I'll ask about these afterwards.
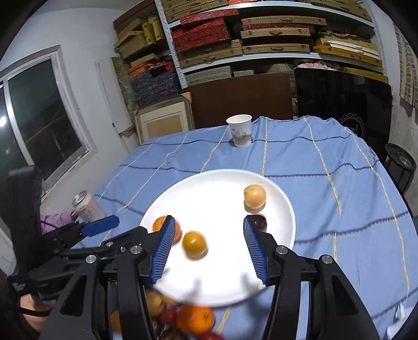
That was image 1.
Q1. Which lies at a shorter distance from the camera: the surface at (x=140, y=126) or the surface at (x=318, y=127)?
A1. Of the surface at (x=140, y=126) and the surface at (x=318, y=127), the one in front from the camera's view is the surface at (x=318, y=127).

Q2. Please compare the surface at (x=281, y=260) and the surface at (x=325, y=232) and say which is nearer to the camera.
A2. Of the surface at (x=281, y=260) and the surface at (x=325, y=232), nearest the camera position is the surface at (x=281, y=260).

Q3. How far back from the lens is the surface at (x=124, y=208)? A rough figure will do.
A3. The surface at (x=124, y=208) is at a depth of 36 cm.

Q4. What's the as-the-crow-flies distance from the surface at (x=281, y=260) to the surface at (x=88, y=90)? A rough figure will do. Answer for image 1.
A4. The surface at (x=88, y=90) lies at a distance from the surface at (x=281, y=260) of about 163 cm.

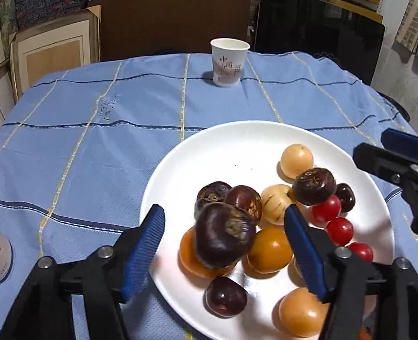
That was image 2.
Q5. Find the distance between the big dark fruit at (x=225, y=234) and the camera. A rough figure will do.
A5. Along the camera's viewing axis, the big dark fruit at (x=225, y=234) is 13 cm out.

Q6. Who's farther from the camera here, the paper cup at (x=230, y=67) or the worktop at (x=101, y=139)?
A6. As for the paper cup at (x=230, y=67) and the worktop at (x=101, y=139), the farther away is the paper cup.

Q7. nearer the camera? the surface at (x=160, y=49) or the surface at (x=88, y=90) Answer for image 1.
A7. Checking the surface at (x=160, y=49) against the surface at (x=88, y=90), the one with less depth is the surface at (x=88, y=90).

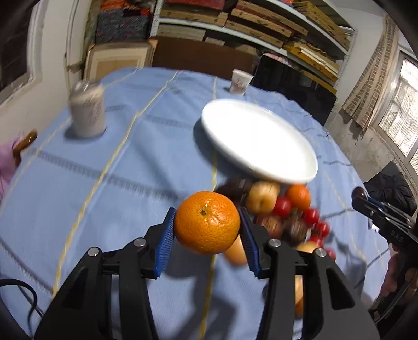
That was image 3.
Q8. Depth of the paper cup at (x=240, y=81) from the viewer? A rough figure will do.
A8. Seen from the camera, the paper cup at (x=240, y=81) lies at a depth of 47 cm.

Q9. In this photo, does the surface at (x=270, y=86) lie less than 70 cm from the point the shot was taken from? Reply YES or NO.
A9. NO

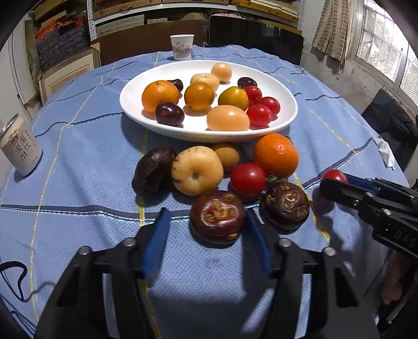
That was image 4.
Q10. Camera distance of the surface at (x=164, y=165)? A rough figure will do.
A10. In camera coordinates, the surface at (x=164, y=165) has a depth of 11 cm.

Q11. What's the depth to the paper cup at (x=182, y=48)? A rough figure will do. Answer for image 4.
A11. The image puts the paper cup at (x=182, y=48) at a depth of 36 cm.

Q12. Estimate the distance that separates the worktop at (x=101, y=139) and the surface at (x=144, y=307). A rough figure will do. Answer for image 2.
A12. The Euclidean distance from the worktop at (x=101, y=139) to the surface at (x=144, y=307) measures 23 cm.

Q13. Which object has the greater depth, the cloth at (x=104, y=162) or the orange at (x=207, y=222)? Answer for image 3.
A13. Measured from the camera, the farther of the cloth at (x=104, y=162) and the orange at (x=207, y=222) is the cloth.

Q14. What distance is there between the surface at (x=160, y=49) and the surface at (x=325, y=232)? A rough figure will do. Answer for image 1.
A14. Measured in 3D, the distance from the surface at (x=160, y=49) to the surface at (x=325, y=232) is 191 cm.

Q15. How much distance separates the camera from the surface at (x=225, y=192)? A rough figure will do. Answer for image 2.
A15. The estimated depth of the surface at (x=225, y=192) from the camera is 20 cm.

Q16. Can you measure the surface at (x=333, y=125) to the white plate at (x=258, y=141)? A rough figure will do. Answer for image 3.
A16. The real-world distance between the surface at (x=333, y=125) and the white plate at (x=258, y=141) is approximately 173 cm.

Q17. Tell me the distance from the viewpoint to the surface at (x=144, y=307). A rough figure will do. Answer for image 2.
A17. The range from the camera to the surface at (x=144, y=307) is 16 cm.

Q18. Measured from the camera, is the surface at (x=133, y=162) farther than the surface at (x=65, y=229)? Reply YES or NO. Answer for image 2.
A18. YES

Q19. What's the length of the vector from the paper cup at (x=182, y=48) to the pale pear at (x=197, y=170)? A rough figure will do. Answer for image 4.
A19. distance from the paper cup at (x=182, y=48) to the pale pear at (x=197, y=170) is roughly 44 cm

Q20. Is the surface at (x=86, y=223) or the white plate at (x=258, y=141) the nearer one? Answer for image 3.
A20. Of the surface at (x=86, y=223) and the white plate at (x=258, y=141), nearest the camera position is the surface at (x=86, y=223).

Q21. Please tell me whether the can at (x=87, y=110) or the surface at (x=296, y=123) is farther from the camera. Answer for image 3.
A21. Of the can at (x=87, y=110) and the surface at (x=296, y=123), the more distant from the viewpoint is the surface at (x=296, y=123).

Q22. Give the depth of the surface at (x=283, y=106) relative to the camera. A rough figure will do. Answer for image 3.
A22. The range from the camera to the surface at (x=283, y=106) is 58 cm.

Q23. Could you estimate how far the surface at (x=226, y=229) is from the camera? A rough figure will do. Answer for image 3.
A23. Looking through the camera, the surface at (x=226, y=229) is about 10 cm away.

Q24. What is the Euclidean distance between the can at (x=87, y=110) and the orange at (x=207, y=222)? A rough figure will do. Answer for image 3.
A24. The 3D distance between the can at (x=87, y=110) and the orange at (x=207, y=222) comes to 23 cm.

